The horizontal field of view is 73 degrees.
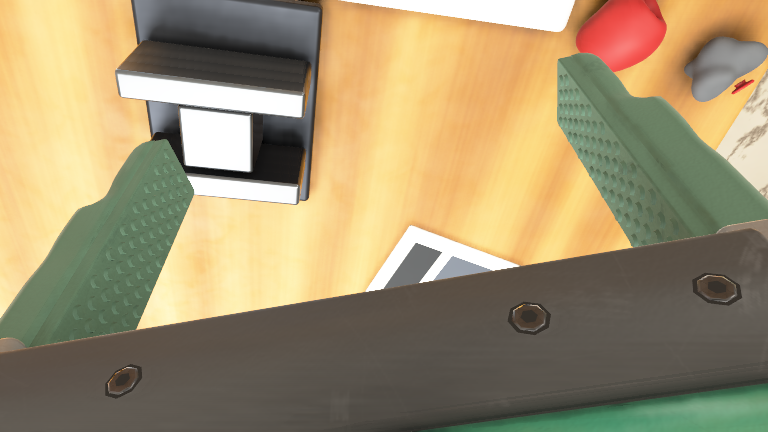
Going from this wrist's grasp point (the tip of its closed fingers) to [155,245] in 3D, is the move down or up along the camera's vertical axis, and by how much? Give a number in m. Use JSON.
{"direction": "down", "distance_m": 0.033}

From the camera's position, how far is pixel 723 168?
0.091m

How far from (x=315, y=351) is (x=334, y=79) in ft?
1.198

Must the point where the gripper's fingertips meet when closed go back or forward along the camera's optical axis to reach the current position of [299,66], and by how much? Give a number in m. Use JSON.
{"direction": "forward", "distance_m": 0.219}

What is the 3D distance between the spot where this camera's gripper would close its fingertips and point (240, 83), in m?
0.213

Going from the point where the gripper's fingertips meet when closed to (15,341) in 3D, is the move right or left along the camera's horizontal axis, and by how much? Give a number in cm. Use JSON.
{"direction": "left", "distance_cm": 5.8}

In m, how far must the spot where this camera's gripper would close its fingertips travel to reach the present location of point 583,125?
0.060

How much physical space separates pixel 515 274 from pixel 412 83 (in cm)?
36.1

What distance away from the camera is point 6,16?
368mm

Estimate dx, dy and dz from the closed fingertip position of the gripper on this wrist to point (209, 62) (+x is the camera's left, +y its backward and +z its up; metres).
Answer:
(0.112, -0.202, 0.079)

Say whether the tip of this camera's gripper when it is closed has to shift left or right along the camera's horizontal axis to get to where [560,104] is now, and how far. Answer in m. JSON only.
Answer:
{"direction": "right", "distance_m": 0.055}

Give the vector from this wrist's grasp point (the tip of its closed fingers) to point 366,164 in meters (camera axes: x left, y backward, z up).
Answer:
(0.009, -0.304, 0.020)

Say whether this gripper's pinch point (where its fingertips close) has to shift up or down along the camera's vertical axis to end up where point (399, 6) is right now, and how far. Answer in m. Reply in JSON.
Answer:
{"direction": "up", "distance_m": 0.121}

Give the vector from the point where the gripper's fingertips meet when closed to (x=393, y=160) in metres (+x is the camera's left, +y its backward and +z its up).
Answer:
(-0.015, -0.303, 0.023)

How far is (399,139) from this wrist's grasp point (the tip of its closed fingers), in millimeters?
293

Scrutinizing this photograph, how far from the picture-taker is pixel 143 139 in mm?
433

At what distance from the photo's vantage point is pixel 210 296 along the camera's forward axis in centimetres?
55.3

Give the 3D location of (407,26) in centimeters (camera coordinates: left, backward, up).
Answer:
(-1.7, -38.1, 13.9)

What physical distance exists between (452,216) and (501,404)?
446 millimetres

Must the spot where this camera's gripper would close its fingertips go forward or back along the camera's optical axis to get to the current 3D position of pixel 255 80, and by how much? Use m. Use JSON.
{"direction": "forward", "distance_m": 0.191}
